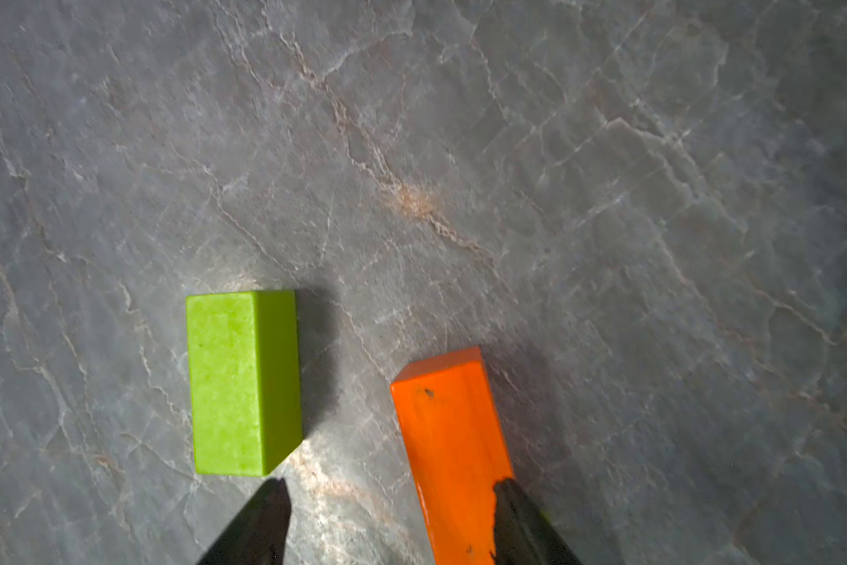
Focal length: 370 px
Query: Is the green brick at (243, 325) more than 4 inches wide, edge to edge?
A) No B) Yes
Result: A) No
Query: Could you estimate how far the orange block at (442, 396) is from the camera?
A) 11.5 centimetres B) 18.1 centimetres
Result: A) 11.5 centimetres
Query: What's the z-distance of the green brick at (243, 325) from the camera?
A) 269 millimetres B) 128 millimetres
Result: B) 128 millimetres
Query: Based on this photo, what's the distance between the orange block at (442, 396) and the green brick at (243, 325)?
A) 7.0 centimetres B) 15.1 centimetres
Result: A) 7.0 centimetres
